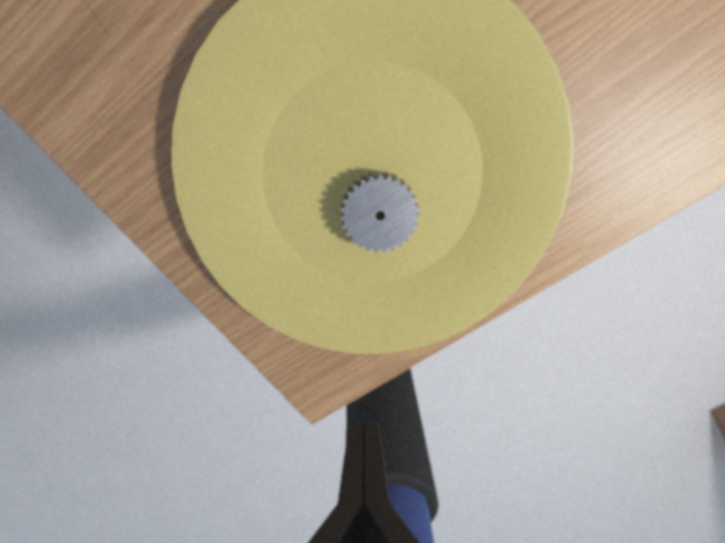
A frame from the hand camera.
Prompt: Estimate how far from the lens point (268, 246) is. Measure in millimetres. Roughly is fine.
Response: 318 millimetres

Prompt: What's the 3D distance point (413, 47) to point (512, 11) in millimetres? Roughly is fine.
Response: 59 millimetres

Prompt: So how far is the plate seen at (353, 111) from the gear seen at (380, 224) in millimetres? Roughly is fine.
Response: 76 millimetres

